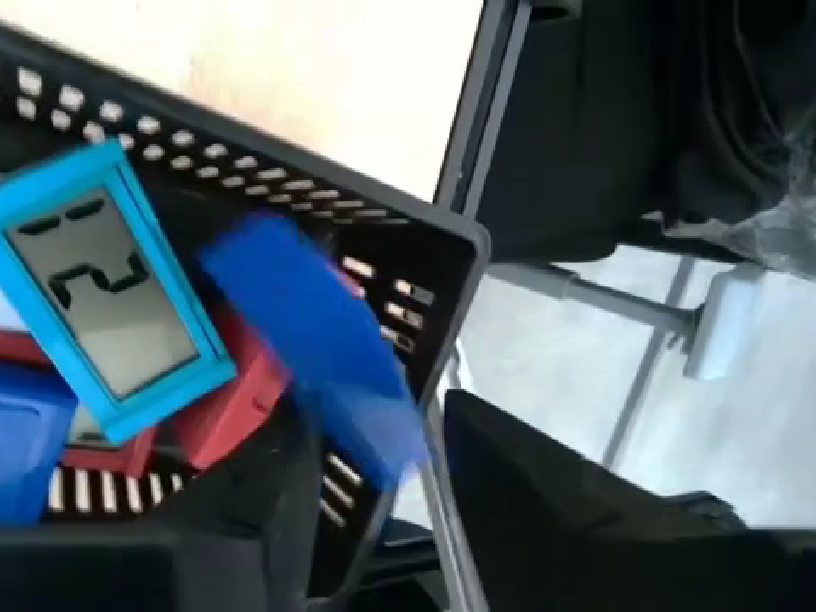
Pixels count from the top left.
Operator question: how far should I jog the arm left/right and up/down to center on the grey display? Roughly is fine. Lining the jaws up with the grey display requires a translation of 6 cm to the left and 2 cm up.
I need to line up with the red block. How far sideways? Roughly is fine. The arm's lateral step to align the jaws with the red block is 3 cm to the left.
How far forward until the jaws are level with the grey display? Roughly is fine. Along where the gripper points, the separation between its tips and the grey display is 1 cm.
